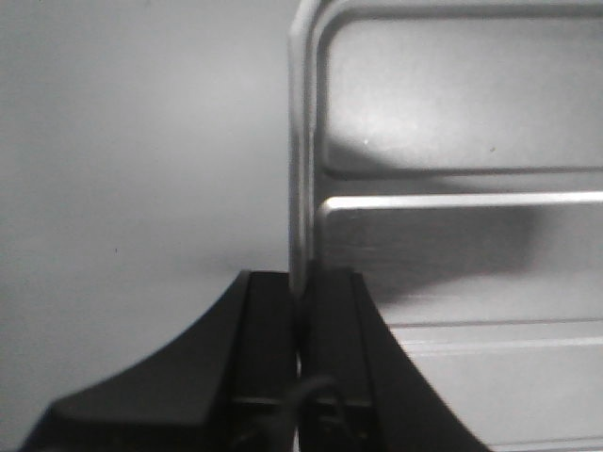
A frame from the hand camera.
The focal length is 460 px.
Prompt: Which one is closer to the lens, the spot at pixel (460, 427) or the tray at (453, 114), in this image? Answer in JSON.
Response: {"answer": "spot at pixel (460, 427)"}

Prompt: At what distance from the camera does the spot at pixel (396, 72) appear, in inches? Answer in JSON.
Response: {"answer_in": 5.0}

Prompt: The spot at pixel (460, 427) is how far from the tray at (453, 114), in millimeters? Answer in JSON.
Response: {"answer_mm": 90}

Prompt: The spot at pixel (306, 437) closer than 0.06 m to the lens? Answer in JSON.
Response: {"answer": false}

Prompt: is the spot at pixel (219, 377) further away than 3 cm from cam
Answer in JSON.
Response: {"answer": true}

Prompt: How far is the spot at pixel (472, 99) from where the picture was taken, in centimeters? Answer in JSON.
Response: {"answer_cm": 13.1}

